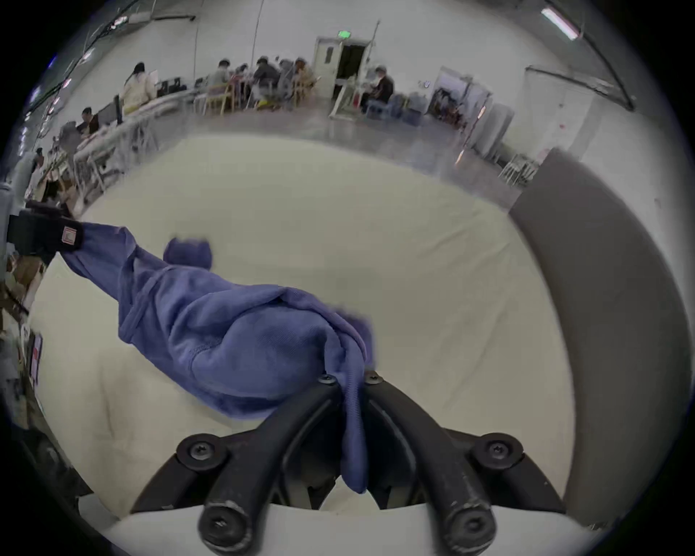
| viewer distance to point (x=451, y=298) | 422 mm |
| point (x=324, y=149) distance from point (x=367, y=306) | 762 mm |
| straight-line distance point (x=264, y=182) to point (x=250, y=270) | 340 mm |
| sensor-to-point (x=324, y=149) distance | 793 mm |
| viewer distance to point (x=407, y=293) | 405 mm |
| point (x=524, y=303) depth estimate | 470 mm |
